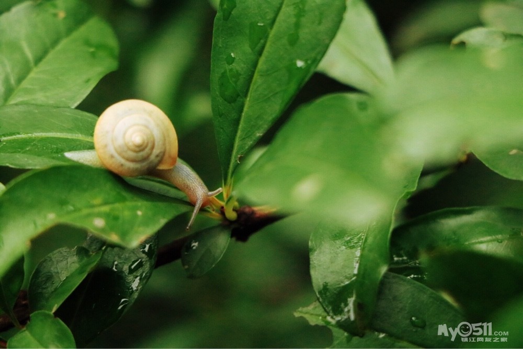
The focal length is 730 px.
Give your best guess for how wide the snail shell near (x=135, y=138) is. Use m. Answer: 0.015 meters
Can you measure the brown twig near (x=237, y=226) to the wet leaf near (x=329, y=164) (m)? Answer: 0.047 meters
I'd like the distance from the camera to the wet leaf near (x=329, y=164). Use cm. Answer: 10.0 centimeters
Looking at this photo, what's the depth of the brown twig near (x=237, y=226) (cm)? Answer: 14.3 centimeters
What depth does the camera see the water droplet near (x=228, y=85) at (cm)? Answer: 12.8 centimeters
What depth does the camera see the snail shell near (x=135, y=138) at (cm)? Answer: 14.0 centimeters
